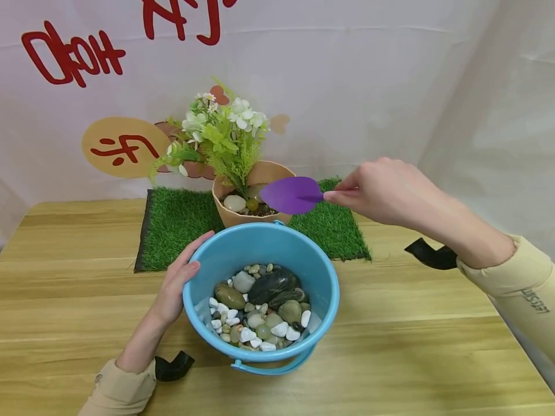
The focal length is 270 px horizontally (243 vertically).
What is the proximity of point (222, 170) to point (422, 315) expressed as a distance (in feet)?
1.59

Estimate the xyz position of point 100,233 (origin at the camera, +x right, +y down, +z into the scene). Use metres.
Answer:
(-0.407, 0.065, 0.584)

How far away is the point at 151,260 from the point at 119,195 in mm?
243

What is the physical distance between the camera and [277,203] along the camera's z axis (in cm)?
44.4

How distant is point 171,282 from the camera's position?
346 mm

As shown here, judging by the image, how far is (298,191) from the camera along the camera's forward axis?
440 mm

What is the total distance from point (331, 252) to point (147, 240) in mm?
411

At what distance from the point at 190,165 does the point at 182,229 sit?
0.17 meters

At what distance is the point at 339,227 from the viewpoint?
2.141 ft

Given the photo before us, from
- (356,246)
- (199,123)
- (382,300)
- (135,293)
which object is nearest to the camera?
(199,123)

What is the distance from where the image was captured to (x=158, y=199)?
2.111 feet

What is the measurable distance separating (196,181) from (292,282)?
1.260ft

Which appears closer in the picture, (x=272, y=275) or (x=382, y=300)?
(x=272, y=275)

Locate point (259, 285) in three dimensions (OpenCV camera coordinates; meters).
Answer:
(-0.032, 0.149, 0.468)

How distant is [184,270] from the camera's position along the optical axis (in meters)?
0.35

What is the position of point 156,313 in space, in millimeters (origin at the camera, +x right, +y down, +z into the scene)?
(-161, 155, 347)

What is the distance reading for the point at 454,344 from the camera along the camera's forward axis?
1.663ft

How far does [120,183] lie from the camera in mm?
632

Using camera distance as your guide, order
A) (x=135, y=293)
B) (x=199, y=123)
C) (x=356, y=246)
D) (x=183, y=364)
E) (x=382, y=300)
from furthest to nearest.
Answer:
(x=356, y=246), (x=382, y=300), (x=135, y=293), (x=199, y=123), (x=183, y=364)

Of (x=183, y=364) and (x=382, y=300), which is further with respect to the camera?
(x=382, y=300)

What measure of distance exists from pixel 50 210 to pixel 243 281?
0.54 meters

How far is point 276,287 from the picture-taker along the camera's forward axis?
0.47 m

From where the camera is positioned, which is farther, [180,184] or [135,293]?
[180,184]
